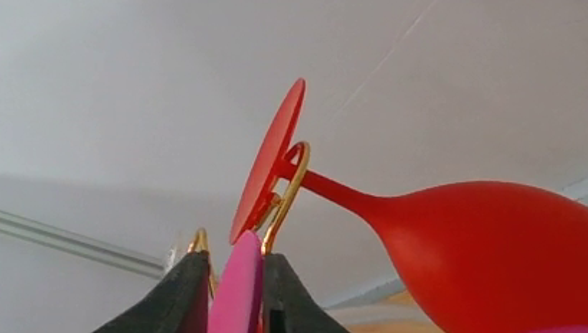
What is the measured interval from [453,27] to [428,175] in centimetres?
21.9

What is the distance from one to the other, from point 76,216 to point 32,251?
154 mm

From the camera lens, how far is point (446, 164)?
59.5 cm

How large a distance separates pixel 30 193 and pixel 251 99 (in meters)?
0.519

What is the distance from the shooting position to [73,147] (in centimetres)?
73.7

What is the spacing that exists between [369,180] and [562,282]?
16.51 inches

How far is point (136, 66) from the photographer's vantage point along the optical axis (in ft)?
1.819

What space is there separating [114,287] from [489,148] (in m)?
0.754

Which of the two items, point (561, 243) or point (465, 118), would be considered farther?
point (465, 118)

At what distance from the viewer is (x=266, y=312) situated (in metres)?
0.105

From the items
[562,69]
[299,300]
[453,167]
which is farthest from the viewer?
[453,167]

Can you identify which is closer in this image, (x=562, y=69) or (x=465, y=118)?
(x=562, y=69)

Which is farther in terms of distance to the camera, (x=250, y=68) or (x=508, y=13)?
(x=250, y=68)

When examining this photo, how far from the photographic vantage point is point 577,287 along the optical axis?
238 millimetres

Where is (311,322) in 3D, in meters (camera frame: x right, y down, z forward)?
(0.003, 0.025, 0.097)

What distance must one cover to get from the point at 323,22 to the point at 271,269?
1.148 ft

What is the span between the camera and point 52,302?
1.034 metres

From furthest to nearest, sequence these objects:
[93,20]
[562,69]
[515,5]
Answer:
[93,20]
[562,69]
[515,5]

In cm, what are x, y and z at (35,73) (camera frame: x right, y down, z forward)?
(-25.8, -9.2, 60.2)

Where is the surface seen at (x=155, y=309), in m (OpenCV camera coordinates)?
(-0.023, 0.024, 0.101)

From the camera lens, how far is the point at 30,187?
35.18 inches

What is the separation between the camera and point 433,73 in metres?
0.478

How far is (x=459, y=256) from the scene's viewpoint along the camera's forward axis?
242 mm
